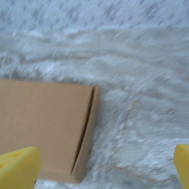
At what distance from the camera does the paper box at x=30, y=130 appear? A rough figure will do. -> 27 centimetres.
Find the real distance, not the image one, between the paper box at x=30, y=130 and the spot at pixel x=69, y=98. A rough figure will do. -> 8 centimetres.
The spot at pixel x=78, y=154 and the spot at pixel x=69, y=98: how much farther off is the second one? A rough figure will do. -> 5 centimetres.
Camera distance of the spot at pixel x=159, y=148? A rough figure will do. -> 27 centimetres.
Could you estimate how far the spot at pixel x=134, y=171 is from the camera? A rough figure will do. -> 26 centimetres.
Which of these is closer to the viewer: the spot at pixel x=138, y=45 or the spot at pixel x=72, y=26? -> The spot at pixel x=138, y=45.
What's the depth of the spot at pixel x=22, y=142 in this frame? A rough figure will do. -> 26 centimetres.
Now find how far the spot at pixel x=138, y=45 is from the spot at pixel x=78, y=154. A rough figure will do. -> 32 centimetres.
